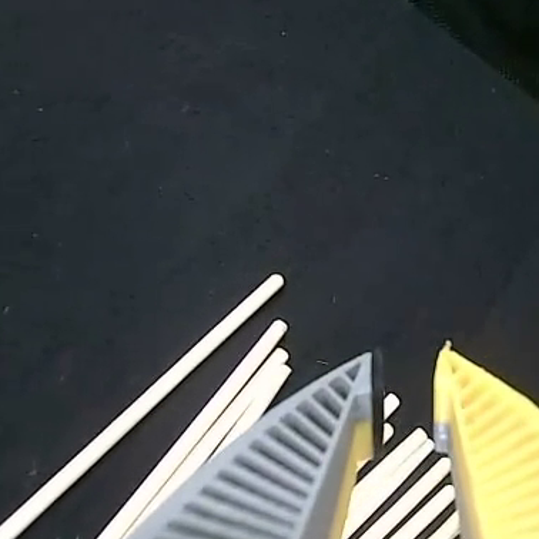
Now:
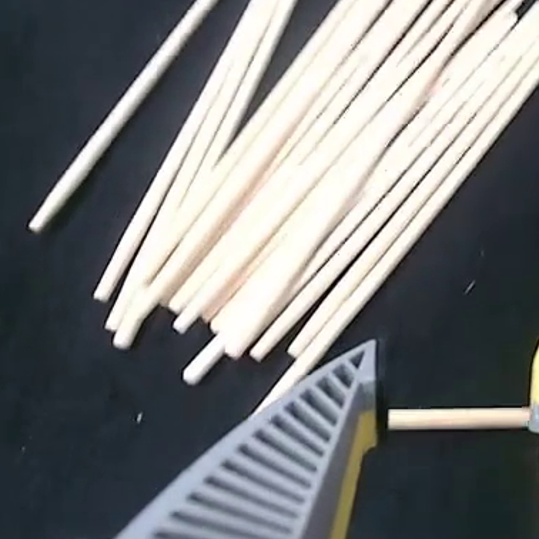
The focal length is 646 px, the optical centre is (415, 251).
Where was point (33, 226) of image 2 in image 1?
out of view
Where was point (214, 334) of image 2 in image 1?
out of view
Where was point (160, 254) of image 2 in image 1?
out of view
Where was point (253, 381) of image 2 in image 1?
out of view
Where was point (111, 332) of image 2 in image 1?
out of view
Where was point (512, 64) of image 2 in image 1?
out of view
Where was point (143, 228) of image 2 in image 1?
out of view
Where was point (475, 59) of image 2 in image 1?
out of view
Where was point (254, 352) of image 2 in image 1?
out of view
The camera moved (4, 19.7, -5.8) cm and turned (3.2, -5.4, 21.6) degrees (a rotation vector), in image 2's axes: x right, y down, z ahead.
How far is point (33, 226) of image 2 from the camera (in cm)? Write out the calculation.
Same point in image 1: out of view, so can't triangulate
Depth by eye: about 22.9 cm
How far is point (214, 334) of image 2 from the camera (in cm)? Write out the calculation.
Same point in image 1: out of view, so can't triangulate
Depth by eye: about 21.7 cm
